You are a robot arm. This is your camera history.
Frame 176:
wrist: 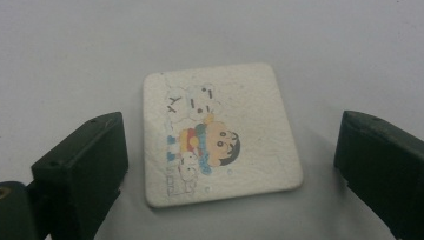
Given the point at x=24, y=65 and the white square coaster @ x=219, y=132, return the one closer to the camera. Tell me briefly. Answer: It's the white square coaster @ x=219, y=132.
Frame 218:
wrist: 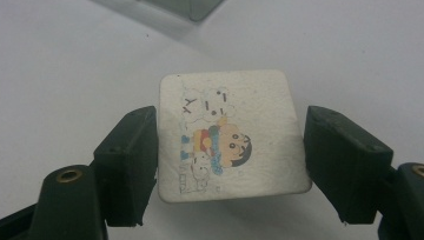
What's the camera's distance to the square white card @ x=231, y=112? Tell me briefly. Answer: It's about 9.5 centimeters away.
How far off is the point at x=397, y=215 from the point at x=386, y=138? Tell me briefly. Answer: Roughly 8.7 centimeters in a straight line.
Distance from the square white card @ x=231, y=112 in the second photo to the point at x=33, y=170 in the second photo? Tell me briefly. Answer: Roughly 11.3 centimeters.
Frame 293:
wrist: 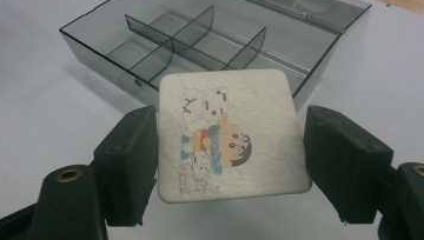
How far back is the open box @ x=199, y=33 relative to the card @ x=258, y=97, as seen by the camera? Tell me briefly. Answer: Something like 15.5 centimeters.
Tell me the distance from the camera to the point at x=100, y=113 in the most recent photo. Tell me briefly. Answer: It's roughly 21.0 centimeters from the lens.
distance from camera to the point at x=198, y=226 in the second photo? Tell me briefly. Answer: Estimated at 11.5 centimeters.
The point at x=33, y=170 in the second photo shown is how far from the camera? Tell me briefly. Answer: That's 13.4 centimeters.
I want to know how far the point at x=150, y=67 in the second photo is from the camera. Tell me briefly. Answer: Somewhere near 16.8 centimeters.
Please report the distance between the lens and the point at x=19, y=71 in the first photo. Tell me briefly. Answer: It's about 12.0 centimeters away.
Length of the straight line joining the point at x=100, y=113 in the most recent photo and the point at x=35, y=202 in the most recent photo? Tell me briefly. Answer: The distance is about 7.8 centimeters.
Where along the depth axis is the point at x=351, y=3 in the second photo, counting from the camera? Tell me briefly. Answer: It's roughly 19.3 centimeters from the lens.
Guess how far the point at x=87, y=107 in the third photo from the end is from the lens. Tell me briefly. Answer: Its depth is about 11.1 centimeters.
